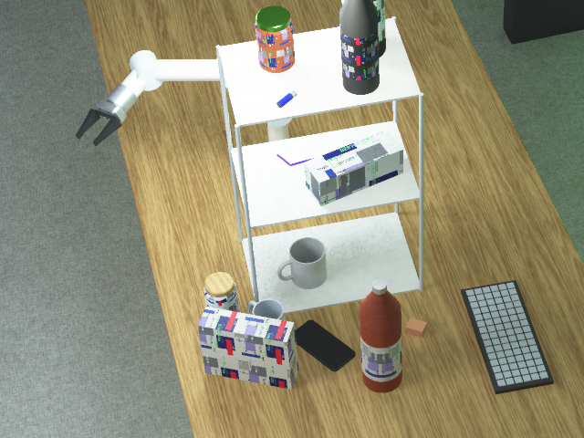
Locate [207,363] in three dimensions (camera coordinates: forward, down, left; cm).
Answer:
(358.9, 32.0, 18.7)

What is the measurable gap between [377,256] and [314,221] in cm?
19.6

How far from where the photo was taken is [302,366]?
11.860 ft

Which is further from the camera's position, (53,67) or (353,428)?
(53,67)

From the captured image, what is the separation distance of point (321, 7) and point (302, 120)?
0.46 m

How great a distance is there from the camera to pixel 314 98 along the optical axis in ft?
10.89

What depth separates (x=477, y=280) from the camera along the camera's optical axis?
375.8 centimetres

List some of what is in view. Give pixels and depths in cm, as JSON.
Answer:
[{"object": "keyboard", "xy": [506, 337], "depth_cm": 361.6}, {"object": "box", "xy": [354, 167], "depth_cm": 349.8}]

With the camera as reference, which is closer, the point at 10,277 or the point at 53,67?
the point at 10,277

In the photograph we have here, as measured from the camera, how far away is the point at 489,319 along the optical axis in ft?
11.99

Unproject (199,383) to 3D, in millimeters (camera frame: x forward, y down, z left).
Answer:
(3598, 365, 205)

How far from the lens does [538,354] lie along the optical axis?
357.7cm

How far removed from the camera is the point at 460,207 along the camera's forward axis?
392.2 cm

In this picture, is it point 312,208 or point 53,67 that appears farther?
point 53,67

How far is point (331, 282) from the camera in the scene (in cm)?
377.3

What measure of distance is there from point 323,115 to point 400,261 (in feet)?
1.80

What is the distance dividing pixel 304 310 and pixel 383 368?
1.022 ft

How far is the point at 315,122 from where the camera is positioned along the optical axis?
4158mm
